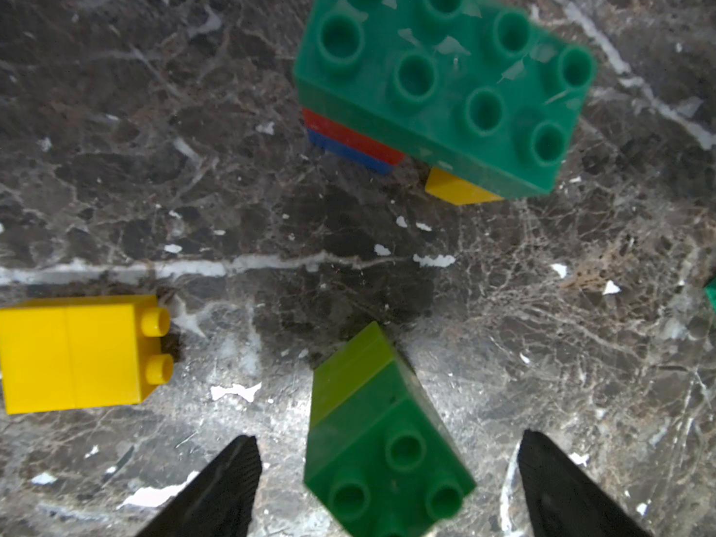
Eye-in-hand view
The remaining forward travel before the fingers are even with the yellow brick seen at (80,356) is 0.017 metres.
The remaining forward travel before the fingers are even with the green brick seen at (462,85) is 0.017 metres.
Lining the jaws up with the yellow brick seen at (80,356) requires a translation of 0.097 metres to the left and 0.016 metres up.
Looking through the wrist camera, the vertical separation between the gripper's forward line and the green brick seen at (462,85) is 0.088 metres up.
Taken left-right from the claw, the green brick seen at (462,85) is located 0.017 metres to the right.
